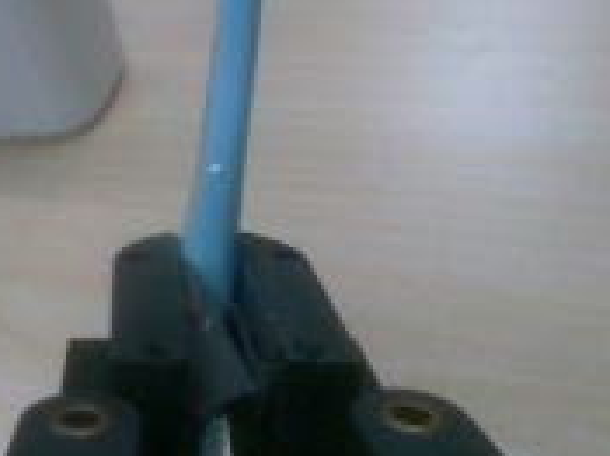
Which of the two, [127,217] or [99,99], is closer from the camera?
[127,217]

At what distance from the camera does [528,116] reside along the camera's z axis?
0.989 feet

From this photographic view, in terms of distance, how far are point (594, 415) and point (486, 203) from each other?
0.268 feet

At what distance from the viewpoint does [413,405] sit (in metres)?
0.076

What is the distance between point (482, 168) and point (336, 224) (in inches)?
2.15

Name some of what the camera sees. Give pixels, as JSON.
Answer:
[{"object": "brush", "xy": [228, 60]}]

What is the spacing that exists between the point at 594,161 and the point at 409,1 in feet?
0.409

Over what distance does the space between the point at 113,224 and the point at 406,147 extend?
0.114m

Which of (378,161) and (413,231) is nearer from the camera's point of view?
(413,231)

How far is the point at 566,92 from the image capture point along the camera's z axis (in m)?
0.308

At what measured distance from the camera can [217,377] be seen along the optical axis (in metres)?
0.084

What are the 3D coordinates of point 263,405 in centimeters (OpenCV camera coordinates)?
(-0.5, 1.9, 8.0)

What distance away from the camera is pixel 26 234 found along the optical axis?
0.949ft

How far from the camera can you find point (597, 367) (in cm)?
22.9

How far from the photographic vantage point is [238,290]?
10.0 cm

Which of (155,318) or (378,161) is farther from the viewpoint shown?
(378,161)

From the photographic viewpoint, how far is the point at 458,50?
0.334 metres

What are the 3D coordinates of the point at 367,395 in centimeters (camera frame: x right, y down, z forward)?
(0.6, 1.6, 7.7)
